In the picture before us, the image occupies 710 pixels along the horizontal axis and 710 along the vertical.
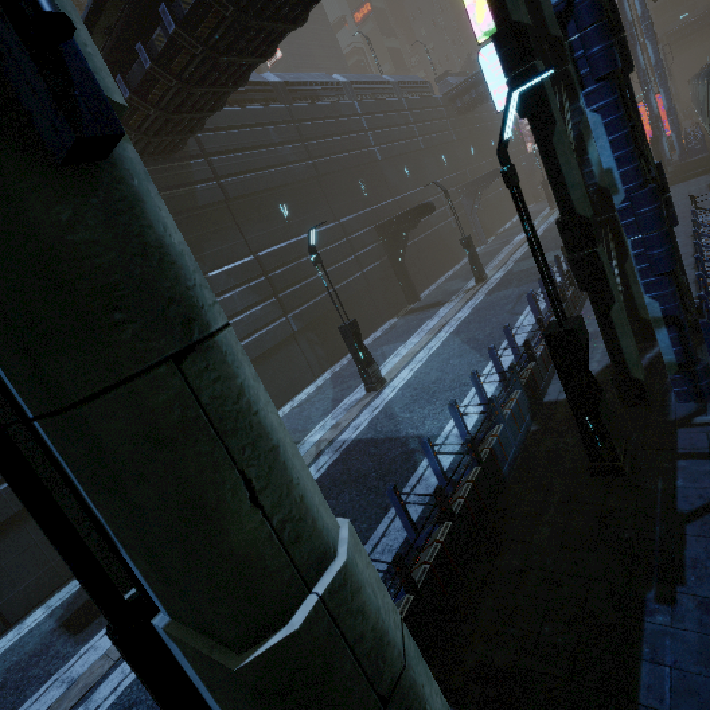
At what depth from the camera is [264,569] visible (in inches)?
66.8

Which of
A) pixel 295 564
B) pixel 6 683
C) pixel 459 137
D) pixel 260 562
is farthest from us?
pixel 459 137

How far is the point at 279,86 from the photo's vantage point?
68.0 ft

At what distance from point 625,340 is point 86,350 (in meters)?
8.04

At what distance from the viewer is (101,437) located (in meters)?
1.46

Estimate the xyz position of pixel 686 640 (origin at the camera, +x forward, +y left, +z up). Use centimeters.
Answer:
(433, -326, -280)

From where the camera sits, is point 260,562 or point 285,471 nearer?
point 260,562

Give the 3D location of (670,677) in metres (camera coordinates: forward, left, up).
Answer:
(4.14, -2.95, -3.00)

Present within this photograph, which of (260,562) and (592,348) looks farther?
(592,348)

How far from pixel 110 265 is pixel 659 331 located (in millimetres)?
7962

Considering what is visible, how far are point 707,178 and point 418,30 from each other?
7132 centimetres

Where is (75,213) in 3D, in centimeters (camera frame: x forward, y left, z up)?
(140, 91, 47)

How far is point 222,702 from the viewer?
2.06 metres

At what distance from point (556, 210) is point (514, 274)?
56.7 feet

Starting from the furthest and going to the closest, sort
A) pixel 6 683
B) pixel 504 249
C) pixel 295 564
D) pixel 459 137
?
pixel 459 137 → pixel 504 249 → pixel 6 683 → pixel 295 564

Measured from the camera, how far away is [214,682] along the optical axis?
6.40 ft

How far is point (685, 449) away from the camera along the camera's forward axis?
6.43m

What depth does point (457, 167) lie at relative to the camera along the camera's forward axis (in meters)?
33.7

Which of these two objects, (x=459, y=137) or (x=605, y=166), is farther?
(x=459, y=137)

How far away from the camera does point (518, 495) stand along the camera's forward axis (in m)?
7.14

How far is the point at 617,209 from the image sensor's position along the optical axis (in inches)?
253

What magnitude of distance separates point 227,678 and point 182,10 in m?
11.9

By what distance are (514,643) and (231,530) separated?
4900 millimetres
